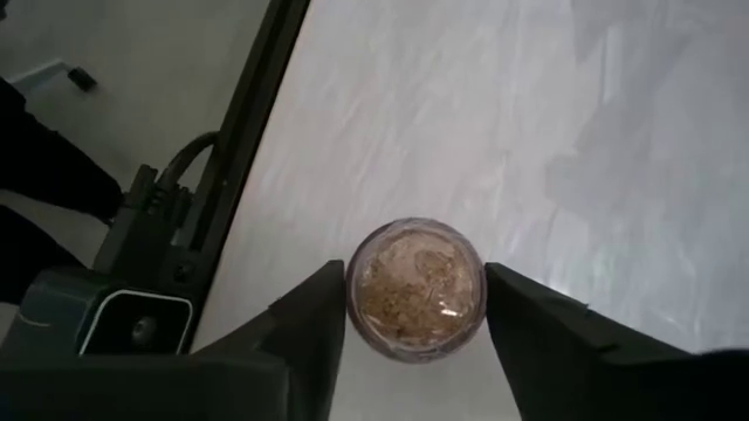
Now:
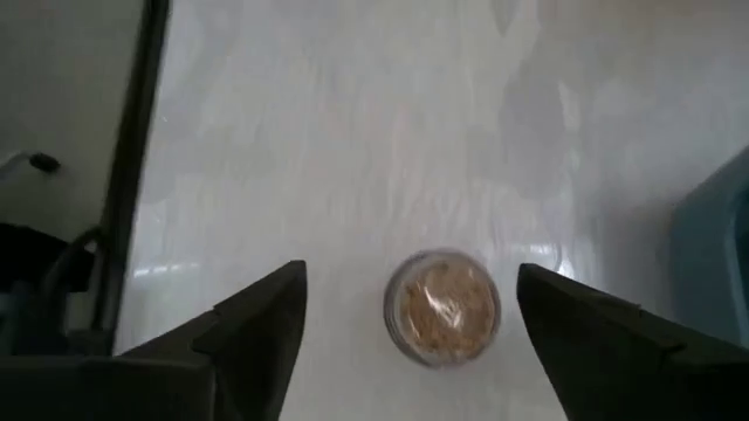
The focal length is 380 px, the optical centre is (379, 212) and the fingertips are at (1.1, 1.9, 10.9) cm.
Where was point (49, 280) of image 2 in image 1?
[166, 178]
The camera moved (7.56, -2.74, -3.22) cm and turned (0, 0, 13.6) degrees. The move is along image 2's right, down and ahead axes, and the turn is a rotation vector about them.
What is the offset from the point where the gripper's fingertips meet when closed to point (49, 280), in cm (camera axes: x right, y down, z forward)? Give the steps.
Match in image 1: (166, 178)
Lens distortion: small
Without the rotation = (166, 178) rotated by (0, 0, -13.6) degrees = (164, 229)
Shift in x = 164 - 49 = 115 px
Pixels from centre = 164 - 379 = -215 px
Depth = (focal length × move right - pixels from centre × move ahead) / shift = (380 × 7.56 - (-215) × (-3.22)) / 115 = (2872.8 - 692.3) / 115 = 2180.5 / 115 = 19.0 cm
Right of the camera ≈ -16.7 cm
Down from the camera ≈ 3.4 cm
Offset = (right, down, depth) - fingertips = (-16.7, 3.4, 19.0) - (1.1, 1.9, 10.9) = (-17.8, 1.5, 8.1) cm
Is that point where the fingertips would close? no
